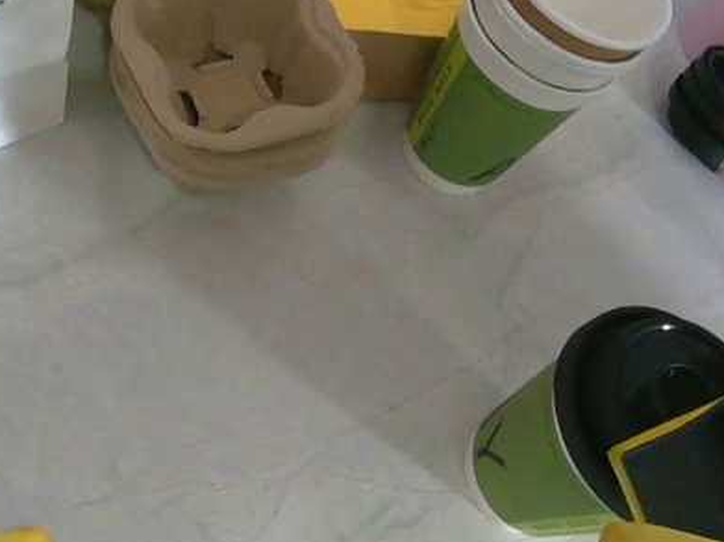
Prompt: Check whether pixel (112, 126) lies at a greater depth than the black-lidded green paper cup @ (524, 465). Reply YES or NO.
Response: YES

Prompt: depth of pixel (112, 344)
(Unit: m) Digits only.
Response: 0.324

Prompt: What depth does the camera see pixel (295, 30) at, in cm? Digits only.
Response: 35.4

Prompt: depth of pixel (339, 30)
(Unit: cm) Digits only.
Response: 35.0

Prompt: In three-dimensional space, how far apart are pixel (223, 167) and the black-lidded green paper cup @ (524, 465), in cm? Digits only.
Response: 18.4

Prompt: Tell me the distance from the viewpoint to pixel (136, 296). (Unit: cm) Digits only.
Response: 33.8

